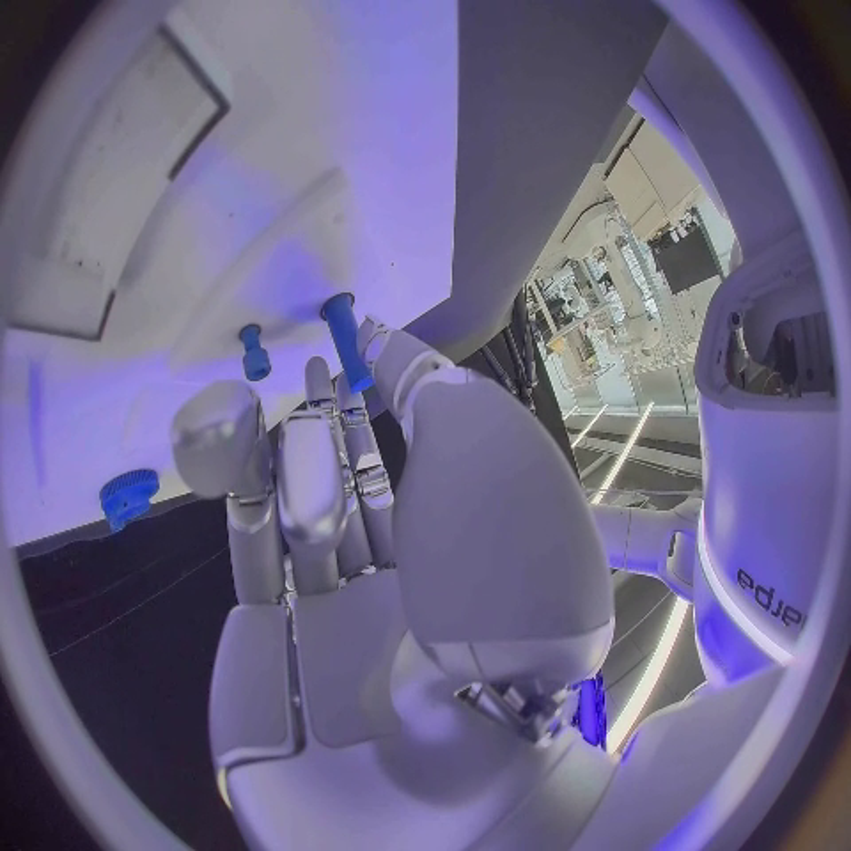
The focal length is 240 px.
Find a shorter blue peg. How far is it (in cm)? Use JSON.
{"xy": [254, 351], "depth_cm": 9.5}
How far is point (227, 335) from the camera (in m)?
0.092
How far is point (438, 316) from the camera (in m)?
0.258
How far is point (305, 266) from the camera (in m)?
0.093
